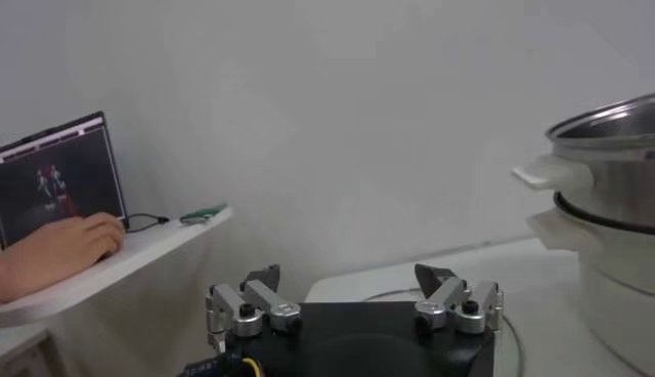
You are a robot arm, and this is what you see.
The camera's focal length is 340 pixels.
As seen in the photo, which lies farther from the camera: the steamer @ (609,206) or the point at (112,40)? point at (112,40)
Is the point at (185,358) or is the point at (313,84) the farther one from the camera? point at (185,358)
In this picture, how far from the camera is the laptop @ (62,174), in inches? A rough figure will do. 28
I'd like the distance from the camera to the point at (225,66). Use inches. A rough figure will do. 27
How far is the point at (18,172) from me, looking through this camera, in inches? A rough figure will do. 29
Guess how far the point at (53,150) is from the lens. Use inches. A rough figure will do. 28
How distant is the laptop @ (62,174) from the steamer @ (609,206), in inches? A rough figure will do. 36
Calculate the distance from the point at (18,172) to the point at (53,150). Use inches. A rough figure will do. 4
